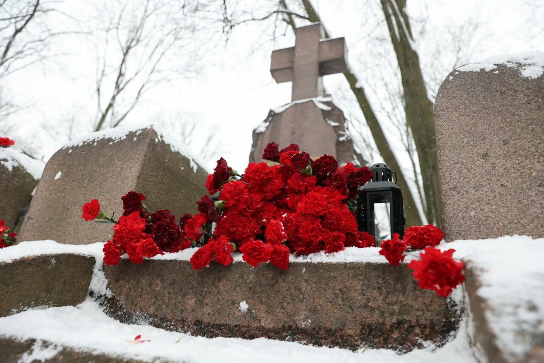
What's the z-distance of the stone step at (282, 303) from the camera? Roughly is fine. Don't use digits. Seven hundred eleven millimetres.
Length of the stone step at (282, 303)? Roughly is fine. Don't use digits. Six hundred twenty-five millimetres.
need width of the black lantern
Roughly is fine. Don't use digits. Ninety-five millimetres.
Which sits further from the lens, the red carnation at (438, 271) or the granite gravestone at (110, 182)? The granite gravestone.
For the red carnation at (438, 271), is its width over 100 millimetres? No.
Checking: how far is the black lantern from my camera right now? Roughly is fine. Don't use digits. Eight hundred forty-three millimetres.
